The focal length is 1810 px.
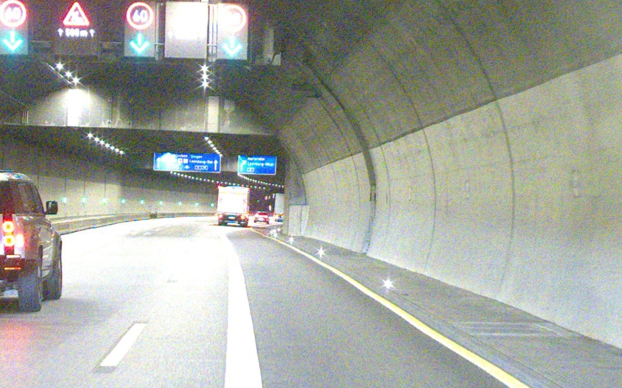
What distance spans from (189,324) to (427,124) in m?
18.2

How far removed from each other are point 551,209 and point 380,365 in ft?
30.8

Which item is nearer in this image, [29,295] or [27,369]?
[27,369]

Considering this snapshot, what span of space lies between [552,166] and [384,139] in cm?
2560

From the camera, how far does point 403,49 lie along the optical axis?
1416 inches

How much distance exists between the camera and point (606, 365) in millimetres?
15826

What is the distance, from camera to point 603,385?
46.4ft

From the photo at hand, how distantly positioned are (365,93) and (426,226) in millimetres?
8079

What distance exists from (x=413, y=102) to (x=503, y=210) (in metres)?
10.3

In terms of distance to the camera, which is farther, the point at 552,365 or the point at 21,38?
the point at 21,38

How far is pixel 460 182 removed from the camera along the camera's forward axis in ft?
116

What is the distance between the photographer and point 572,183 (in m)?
23.5

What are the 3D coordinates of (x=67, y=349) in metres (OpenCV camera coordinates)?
(-2.37, 1.51, 17.57)

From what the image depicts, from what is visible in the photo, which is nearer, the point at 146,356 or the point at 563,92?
the point at 146,356

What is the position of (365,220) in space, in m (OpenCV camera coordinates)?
(1.83, 0.90, 61.16)

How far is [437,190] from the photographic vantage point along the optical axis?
129ft

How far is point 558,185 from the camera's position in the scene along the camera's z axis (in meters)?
24.5

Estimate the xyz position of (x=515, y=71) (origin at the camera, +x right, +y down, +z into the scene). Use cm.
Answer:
(291, -173, 2578)

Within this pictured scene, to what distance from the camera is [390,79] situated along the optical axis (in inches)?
1627

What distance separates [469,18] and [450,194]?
10.4 m

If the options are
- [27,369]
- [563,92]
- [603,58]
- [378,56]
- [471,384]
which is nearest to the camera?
[471,384]

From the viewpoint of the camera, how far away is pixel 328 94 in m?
58.8

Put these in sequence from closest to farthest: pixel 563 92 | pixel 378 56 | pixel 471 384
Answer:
pixel 471 384 < pixel 563 92 < pixel 378 56
